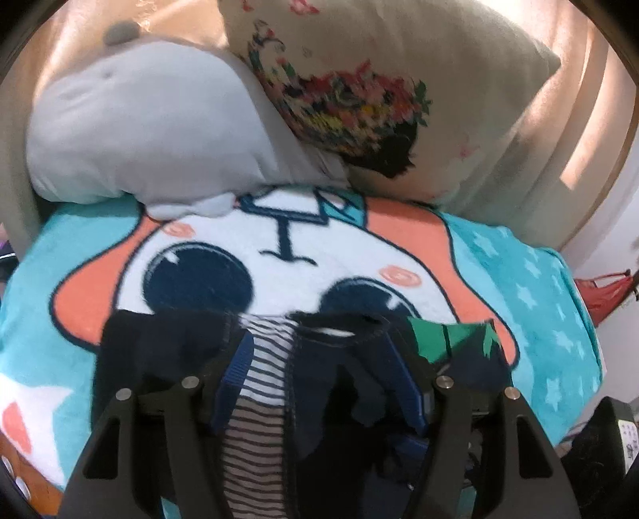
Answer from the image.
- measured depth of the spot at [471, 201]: 0.381 m
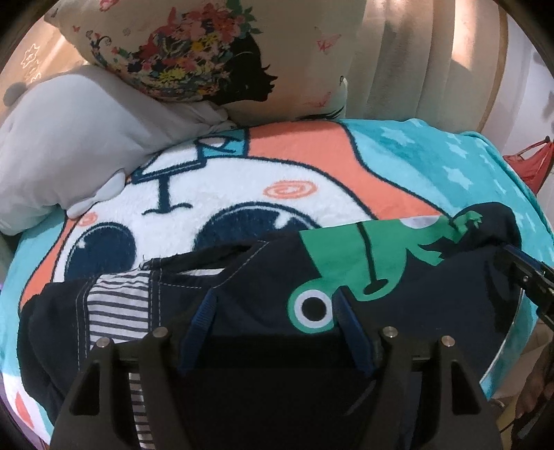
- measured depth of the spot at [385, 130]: 0.270 m
